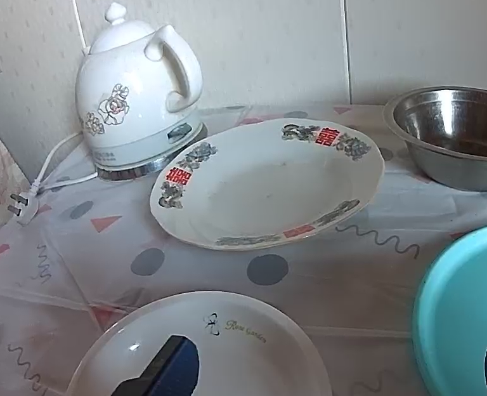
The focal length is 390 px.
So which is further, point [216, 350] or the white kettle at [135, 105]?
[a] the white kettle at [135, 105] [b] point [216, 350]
[a]
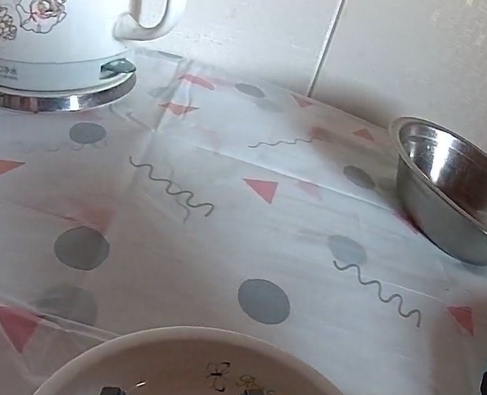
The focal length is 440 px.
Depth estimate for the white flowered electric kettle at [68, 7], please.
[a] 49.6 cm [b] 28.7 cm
[b]
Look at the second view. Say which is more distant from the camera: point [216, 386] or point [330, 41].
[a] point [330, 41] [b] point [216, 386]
[a]
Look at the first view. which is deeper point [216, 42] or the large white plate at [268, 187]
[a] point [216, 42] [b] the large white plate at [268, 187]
[a]
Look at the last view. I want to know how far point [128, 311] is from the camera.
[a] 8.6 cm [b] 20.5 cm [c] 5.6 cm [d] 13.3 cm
[b]
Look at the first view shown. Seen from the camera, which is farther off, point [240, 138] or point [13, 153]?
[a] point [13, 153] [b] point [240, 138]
[a]
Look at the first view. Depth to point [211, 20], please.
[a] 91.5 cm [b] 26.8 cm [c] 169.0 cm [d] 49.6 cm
[d]
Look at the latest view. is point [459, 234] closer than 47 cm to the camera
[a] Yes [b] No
[a]
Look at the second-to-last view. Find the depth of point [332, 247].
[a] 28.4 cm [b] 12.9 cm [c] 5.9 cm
[a]
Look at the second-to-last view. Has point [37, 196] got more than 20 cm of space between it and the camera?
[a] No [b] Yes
[b]
